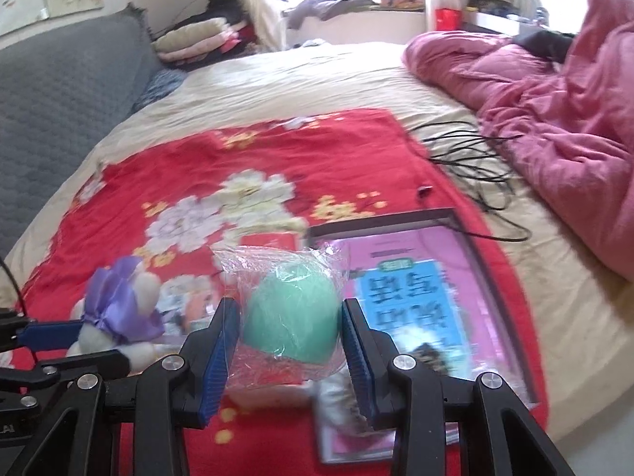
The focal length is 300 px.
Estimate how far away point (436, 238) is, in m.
0.395
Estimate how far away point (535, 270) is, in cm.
32.2
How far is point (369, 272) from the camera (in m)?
0.378
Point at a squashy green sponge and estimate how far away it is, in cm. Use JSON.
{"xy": [293, 308], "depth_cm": 10.8}
